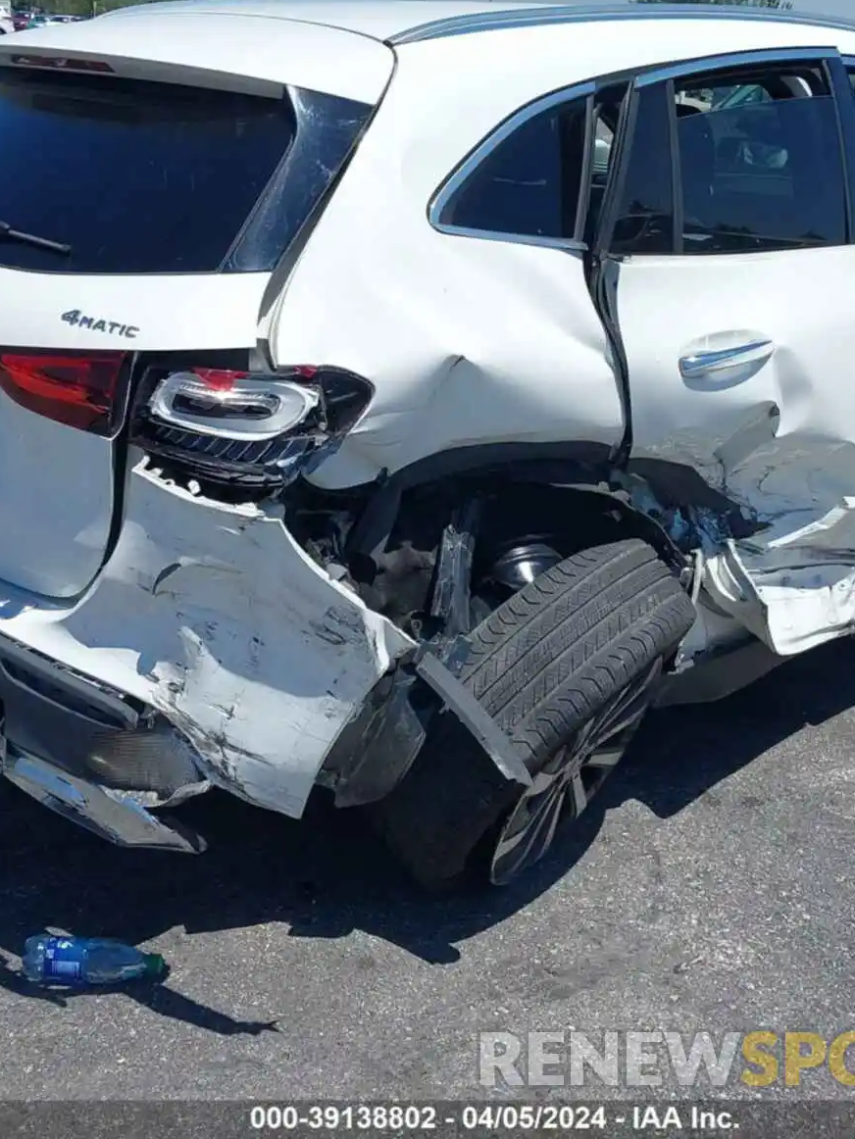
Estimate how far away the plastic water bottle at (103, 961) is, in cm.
306.6
